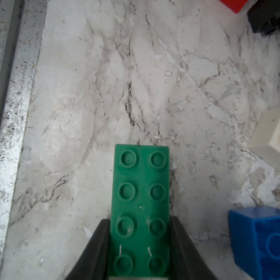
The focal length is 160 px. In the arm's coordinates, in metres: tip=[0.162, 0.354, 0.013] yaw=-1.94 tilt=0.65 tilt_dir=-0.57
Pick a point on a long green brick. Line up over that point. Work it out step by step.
Long green brick: at (141, 178)
Where the gripper would land: (135, 228)
Gap right in the picture: about 0.001 m
Gap up in the picture: about 0.029 m
Picture right, in the arm's axes = (cos(yaw), sin(yaw)) = (cos(-1.94), sin(-1.94)) = (-0.361, -0.933)
Picture up, in the arm's axes = (-sin(yaw), cos(yaw)) = (0.933, -0.361)
Move = gap right * picture right + gap up * picture up = 0.001 * (-0.361, -0.933) + 0.029 * (0.933, -0.361) = (0.027, -0.011) m
Goal = tip + move = (0.162, 0.354) + (0.027, -0.011) = (0.189, 0.343) m
Distance to move = sqrt(0.027^2 + (-0.011)^2) = 0.029 m
Already lined up (within 0.02 m)? 0.029 >= 0.02, so no
